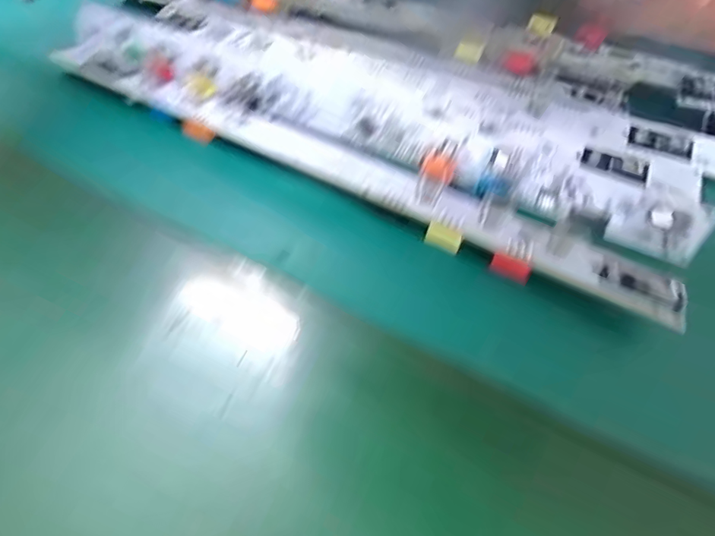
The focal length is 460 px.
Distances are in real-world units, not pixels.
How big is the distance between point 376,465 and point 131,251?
33.7 centimetres

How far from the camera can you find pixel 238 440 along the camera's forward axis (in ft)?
1.620

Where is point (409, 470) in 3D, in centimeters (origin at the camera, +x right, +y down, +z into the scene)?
(4.7, 18.5, 42.3)

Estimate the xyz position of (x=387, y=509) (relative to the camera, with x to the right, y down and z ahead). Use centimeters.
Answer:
(2.6, 21.7, 41.6)

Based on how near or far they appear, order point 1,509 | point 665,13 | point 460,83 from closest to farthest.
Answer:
1. point 460,83
2. point 665,13
3. point 1,509

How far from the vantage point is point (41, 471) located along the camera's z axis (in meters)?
0.428

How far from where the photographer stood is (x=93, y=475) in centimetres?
44.9

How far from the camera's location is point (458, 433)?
412 millimetres

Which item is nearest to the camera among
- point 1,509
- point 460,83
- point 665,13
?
point 460,83

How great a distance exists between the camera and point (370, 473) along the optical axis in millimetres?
445

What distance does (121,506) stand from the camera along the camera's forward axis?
44.9 centimetres

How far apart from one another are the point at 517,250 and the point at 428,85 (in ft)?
0.345

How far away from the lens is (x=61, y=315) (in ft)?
1.495

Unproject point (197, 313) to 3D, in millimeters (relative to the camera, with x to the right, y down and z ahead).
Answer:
(-182, 52, 524)

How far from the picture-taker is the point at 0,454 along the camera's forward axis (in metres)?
0.412

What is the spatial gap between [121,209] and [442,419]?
0.387 m

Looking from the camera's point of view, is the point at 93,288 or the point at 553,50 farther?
the point at 93,288

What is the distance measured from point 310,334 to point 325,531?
202 mm

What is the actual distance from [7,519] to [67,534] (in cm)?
5.2

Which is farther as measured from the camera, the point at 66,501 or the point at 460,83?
the point at 66,501

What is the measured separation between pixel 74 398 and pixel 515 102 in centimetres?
47.6

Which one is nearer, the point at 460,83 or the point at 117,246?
the point at 460,83

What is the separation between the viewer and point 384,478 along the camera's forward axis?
0.433 metres
